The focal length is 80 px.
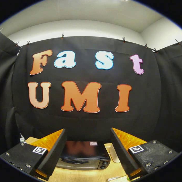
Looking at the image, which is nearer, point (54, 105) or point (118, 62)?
point (54, 105)

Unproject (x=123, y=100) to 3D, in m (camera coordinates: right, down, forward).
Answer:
(0.305, 0.098, 0.760)

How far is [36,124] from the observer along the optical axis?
0.71m

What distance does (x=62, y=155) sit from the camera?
27.6 cm

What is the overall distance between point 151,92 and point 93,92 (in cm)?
67.1

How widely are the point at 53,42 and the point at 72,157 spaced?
4.047 feet

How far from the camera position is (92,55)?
0.80 m

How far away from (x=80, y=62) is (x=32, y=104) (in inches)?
27.47

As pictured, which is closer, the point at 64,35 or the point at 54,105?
the point at 54,105

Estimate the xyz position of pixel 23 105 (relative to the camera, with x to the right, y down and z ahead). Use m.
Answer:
(-0.748, 0.176, 0.717)

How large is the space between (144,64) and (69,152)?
3.912ft

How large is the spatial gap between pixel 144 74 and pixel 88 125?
85.6 cm

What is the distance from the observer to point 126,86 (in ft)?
2.56

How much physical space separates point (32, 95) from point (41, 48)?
0.65 meters

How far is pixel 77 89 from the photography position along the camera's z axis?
73.4 cm

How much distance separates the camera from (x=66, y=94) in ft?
2.37

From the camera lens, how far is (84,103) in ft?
2.38

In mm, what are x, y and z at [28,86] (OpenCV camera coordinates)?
(-667, -61, 733)

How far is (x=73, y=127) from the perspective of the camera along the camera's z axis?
70.3cm

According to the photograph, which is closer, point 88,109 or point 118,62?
point 88,109
